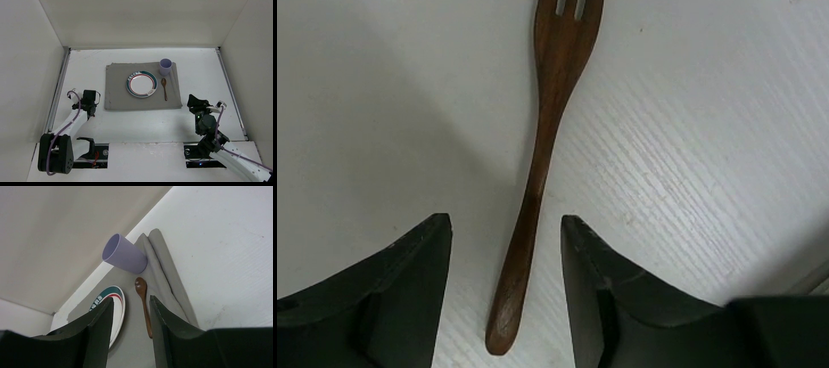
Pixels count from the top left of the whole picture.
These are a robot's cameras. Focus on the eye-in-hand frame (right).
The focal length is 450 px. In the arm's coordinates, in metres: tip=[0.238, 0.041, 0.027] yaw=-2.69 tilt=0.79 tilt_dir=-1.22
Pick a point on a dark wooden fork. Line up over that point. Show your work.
Dark wooden fork: at (544, 122)
Where the gripper would land: (509, 210)
Gap right in the image ≈ 0.014 m
Gap up in the image ≈ 0.033 m
Image right, in the arm's axes = (cos(yaw), sin(yaw)) = (cos(-2.69), sin(-2.69)) = (-0.900, -0.436)
Image up, in the arm's axes = (-sin(yaw), cos(yaw)) = (0.436, -0.900)
Move = gap right × image right + gap up × image up = 0.014 × (-0.900, -0.436) + 0.033 × (0.436, -0.900) = (0.002, -0.036) m
Target = tip + move = (0.238, 0.041) + (0.002, -0.036) = (0.240, 0.005) m
Distance to move = √(0.002² + (-0.036)²) = 0.036 m
Already lined up (within 0.02 m)? 0.036 ≥ 0.02, so no
